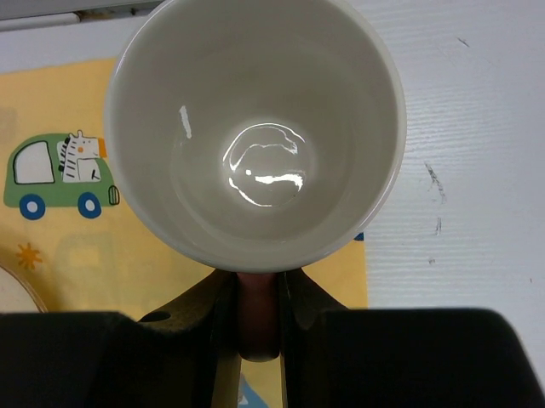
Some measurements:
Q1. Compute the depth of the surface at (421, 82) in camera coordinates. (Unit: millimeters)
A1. It's 212 millimeters away.

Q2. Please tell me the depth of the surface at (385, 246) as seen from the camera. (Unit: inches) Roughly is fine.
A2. It's about 9 inches away.

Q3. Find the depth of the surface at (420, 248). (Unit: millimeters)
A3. Its depth is about 218 millimeters.

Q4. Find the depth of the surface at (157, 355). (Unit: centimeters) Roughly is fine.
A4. That's 4 centimeters.

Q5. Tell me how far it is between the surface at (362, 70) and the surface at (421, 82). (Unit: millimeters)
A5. Estimated: 136 millimeters.

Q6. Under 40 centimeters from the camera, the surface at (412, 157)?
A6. Yes

